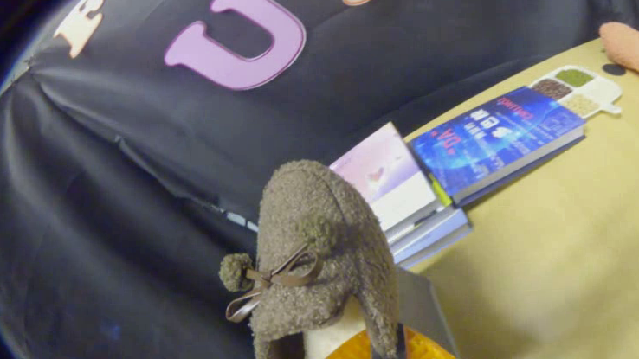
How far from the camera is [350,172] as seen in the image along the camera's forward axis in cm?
51.7

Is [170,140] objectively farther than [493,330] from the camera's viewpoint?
Yes

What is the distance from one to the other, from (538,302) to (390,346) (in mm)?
281

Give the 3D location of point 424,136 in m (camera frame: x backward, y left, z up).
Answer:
(-0.480, -0.182, 0.094)

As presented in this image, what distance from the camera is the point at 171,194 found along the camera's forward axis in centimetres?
81.3

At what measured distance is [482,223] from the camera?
1.179ft

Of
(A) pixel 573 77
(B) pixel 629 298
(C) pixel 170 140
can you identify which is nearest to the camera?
(B) pixel 629 298

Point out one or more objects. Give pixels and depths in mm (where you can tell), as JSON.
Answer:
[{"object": "fuzzy brown shoe", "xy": [316, 247]}, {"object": "small sectioned tray", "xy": [577, 88], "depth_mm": 354}, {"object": "yellow table", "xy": [628, 247], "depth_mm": 176}]

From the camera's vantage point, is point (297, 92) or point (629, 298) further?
point (297, 92)

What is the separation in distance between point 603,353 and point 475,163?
0.345m

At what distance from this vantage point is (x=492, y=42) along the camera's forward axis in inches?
21.66

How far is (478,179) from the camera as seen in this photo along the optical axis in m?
0.340

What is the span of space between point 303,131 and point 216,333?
66.7 cm

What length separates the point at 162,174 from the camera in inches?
31.71

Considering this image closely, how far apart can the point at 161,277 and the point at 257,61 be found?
2.149ft

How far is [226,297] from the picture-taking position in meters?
0.748

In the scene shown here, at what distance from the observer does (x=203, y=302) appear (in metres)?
0.676

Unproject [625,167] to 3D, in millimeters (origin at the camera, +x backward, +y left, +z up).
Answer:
(-226, -419, 50)
